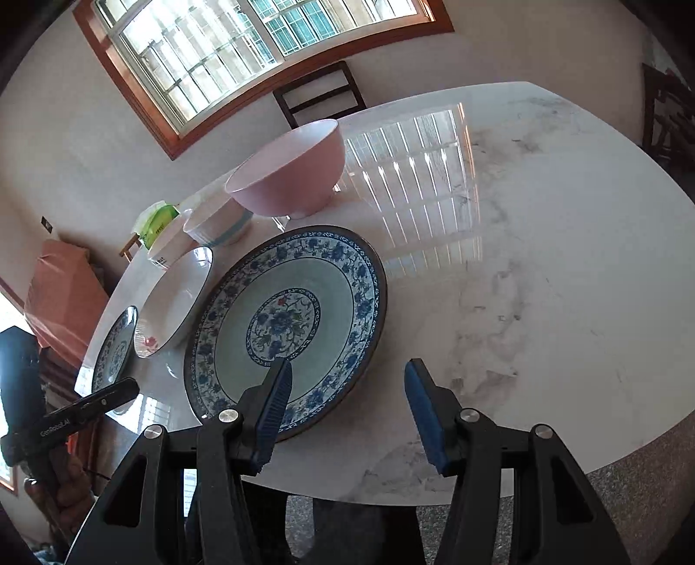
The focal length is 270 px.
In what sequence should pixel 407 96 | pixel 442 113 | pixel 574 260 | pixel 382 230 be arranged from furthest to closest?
pixel 407 96 → pixel 442 113 → pixel 382 230 → pixel 574 260

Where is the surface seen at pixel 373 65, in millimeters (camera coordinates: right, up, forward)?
(113, 940, 792)

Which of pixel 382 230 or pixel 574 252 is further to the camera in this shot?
pixel 382 230

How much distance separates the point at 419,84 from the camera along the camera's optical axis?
0.84 m

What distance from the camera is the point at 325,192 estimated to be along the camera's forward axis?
0.824 ft

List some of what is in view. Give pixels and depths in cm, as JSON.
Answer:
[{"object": "pink bowl", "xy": [289, 171], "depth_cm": 21.0}]

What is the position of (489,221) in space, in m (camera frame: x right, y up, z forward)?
(0.117, 0.060, 0.190)

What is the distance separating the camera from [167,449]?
0.183 ft

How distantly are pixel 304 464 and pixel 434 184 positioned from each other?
10.59 inches

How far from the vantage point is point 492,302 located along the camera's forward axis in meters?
0.15

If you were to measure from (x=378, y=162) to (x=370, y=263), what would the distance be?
21.4cm

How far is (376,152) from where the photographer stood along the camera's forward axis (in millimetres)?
342

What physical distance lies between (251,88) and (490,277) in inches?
49.09

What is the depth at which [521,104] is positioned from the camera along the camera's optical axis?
0.983ft

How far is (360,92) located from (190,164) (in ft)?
3.11

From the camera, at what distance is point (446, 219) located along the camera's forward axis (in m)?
0.21

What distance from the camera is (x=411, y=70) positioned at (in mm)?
794

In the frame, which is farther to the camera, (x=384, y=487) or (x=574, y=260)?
(x=574, y=260)
